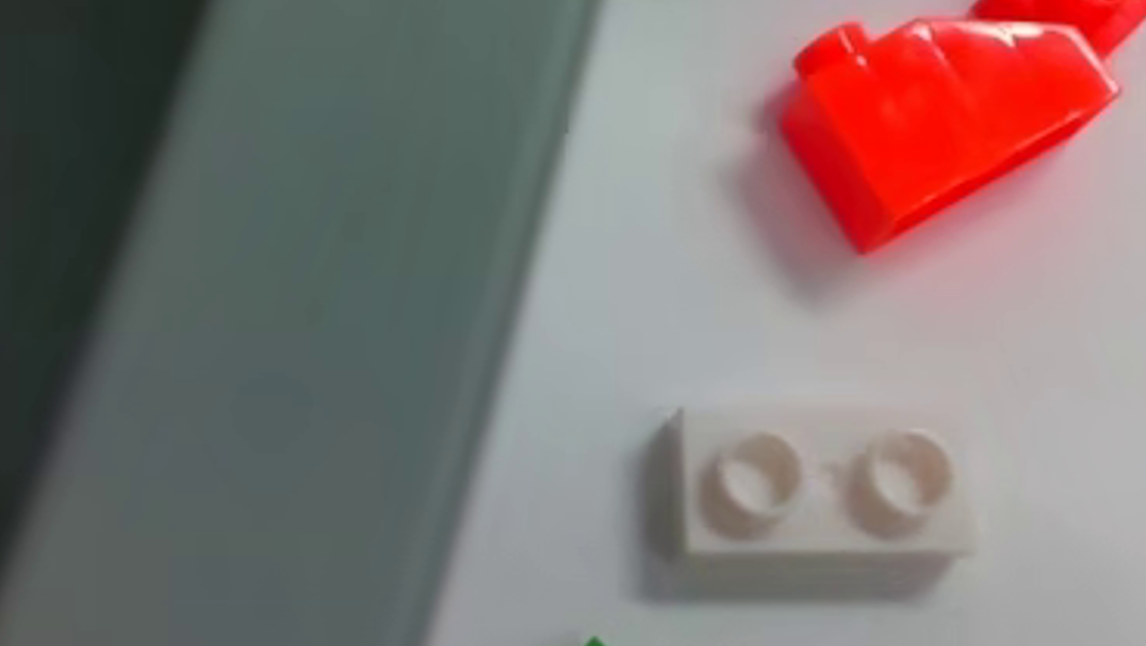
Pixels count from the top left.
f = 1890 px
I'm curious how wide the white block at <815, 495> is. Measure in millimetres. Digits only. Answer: 17
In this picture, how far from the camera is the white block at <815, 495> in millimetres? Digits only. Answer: 200
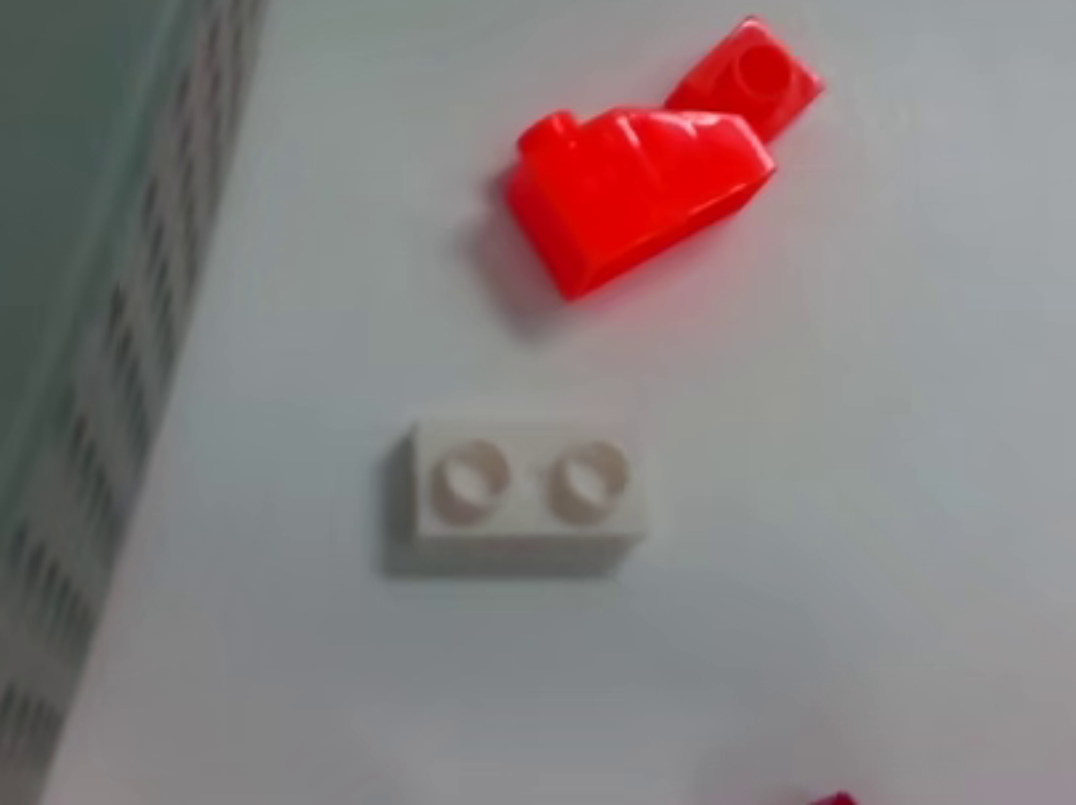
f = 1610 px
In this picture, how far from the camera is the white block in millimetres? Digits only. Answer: 212
